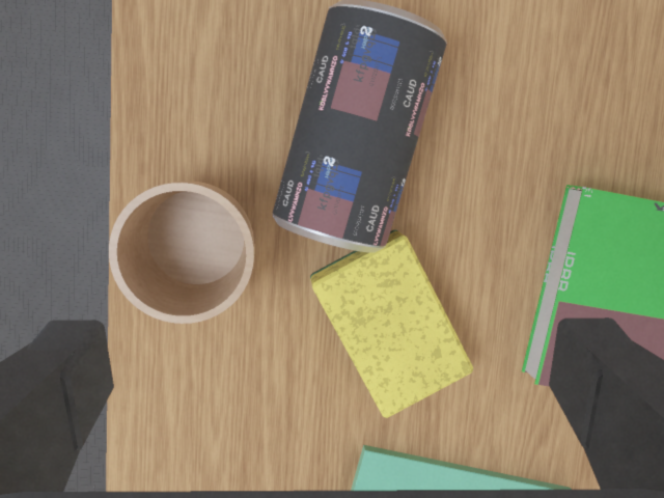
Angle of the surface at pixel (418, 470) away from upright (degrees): 90 deg
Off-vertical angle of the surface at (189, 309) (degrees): 1 deg
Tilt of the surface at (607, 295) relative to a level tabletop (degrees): 0 deg
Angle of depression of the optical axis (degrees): 79 deg
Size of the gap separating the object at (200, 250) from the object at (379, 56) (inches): 0.5 in
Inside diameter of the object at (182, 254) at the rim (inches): 2.5 in
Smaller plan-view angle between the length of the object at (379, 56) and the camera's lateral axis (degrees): 74 deg
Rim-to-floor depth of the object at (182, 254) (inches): 2.3 in
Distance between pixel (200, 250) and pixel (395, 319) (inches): 4.8 in
